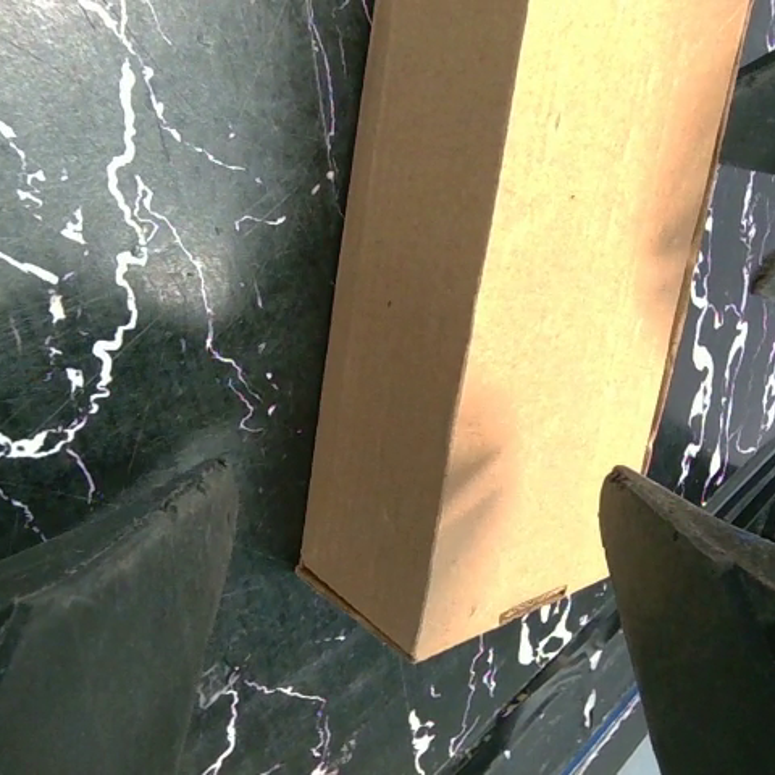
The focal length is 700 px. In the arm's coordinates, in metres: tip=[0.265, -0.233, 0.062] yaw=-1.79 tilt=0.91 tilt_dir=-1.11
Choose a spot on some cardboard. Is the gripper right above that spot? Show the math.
Cardboard: at (536, 149)
Where the gripper would land: (288, 418)
Offset right in the picture ≈ 0.029 m
Offset up in the picture ≈ 0.067 m
Picture right, in the arm's axes = (cos(yaw), sin(yaw)) = (cos(-1.79), sin(-1.79)) = (-0.217, -0.976)
Picture up, in the arm's axes = (-sin(yaw), cos(yaw)) = (0.976, -0.217)
Move = offset right × picture right + offset up × picture up = 0.029 × (-0.217, -0.976) + 0.067 × (0.976, -0.217) = (0.059, -0.043) m
Goal = tip + move = (0.265, -0.233) + (0.059, -0.043) = (0.324, -0.276) m
Length of the move = √(0.059² + (-0.043)²) = 0.073 m
Lined up (within 0.02 m)? 0.073 ≥ 0.02, so no
